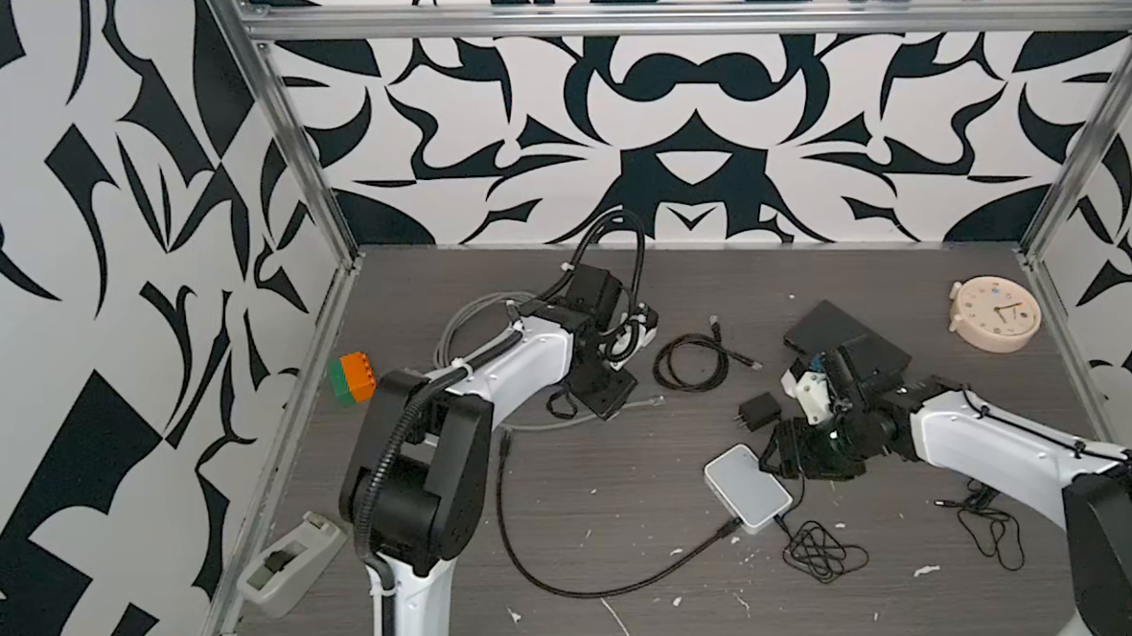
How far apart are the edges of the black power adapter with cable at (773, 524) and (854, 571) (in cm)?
11.1
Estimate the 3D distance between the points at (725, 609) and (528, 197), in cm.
71.4
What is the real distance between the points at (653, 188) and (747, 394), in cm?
37.4
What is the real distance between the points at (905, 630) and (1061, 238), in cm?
74.6
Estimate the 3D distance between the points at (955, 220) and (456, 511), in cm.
103.0
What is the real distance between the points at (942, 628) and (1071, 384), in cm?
45.3
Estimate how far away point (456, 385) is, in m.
0.58
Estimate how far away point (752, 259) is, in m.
1.25
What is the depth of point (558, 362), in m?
0.71
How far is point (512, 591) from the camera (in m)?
0.88
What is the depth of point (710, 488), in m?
0.95
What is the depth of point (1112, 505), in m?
0.48
